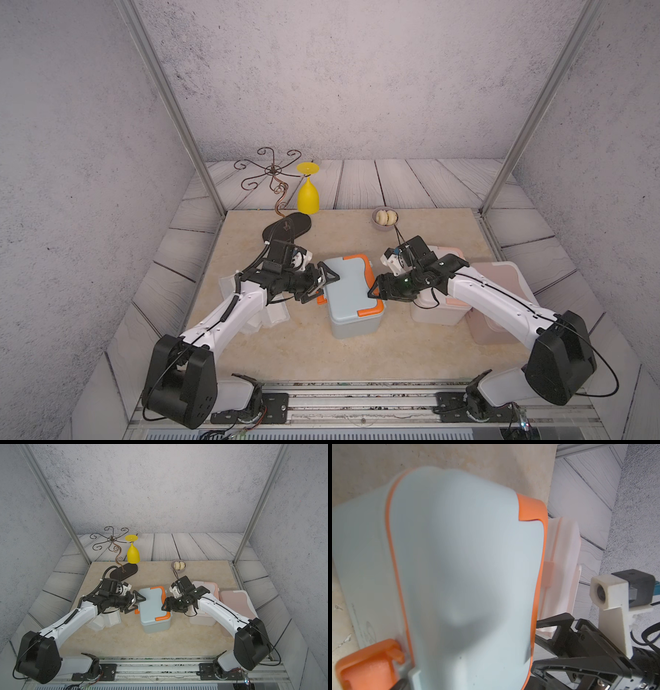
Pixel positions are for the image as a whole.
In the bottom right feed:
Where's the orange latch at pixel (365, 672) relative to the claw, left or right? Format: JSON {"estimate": "left"}
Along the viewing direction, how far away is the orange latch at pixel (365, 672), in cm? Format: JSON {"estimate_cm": 9.1}
